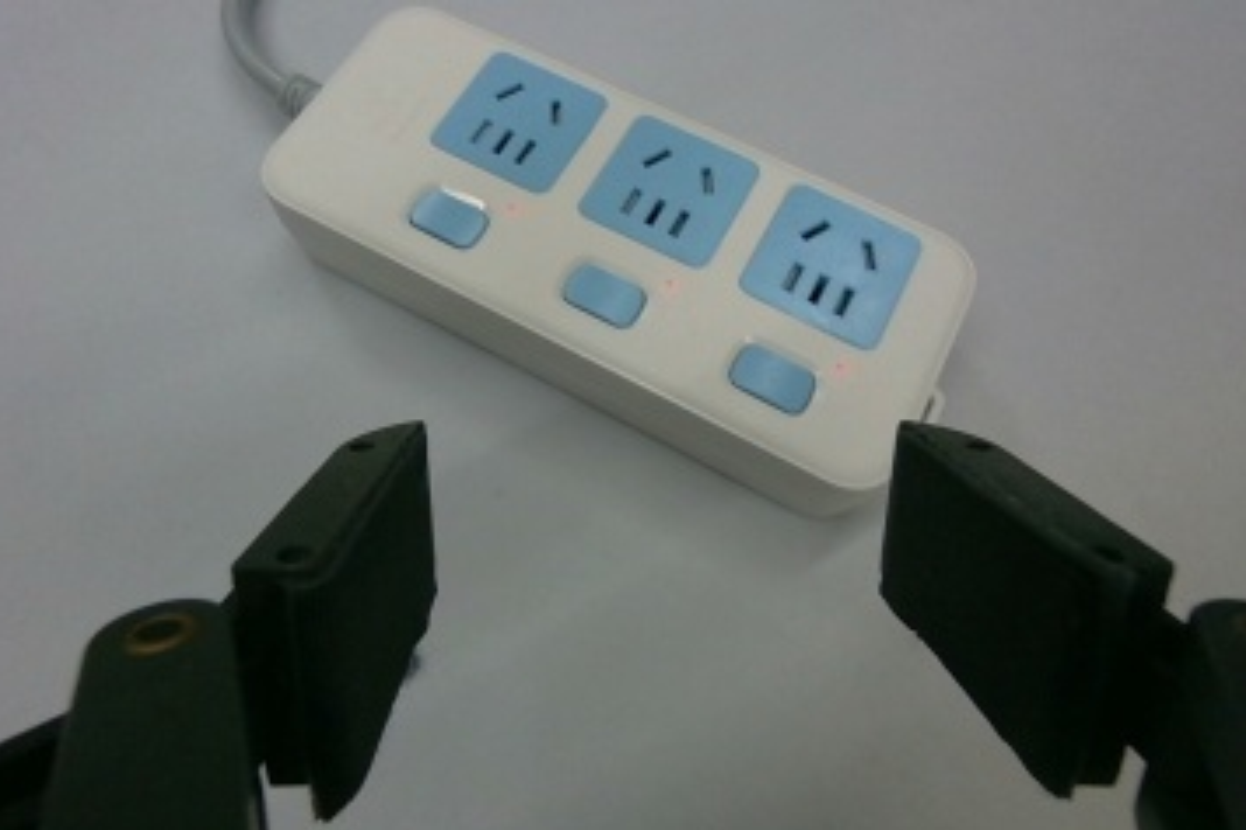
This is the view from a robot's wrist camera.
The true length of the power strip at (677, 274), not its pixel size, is 6 in.
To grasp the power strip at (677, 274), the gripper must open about 3 in.
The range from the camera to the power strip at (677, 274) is 7 in.
